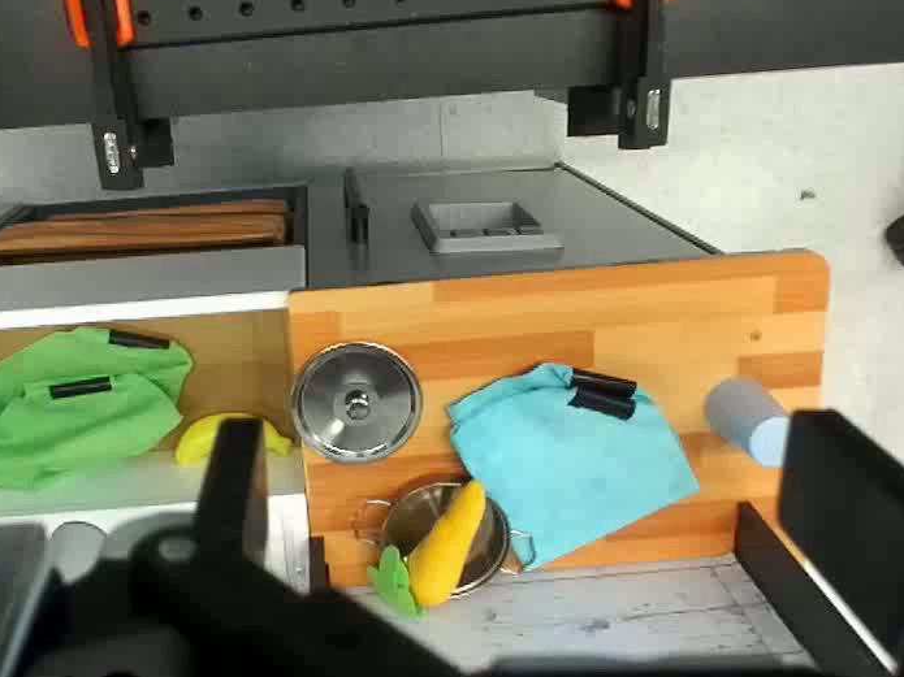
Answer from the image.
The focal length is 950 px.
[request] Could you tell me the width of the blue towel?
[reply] My estimate is 5.7 inches.
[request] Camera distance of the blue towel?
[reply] 28.7 inches, roughly.
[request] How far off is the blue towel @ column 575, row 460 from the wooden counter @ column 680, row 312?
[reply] Looks like 5.4 inches.
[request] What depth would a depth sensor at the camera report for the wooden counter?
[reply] About 28.3 inches.
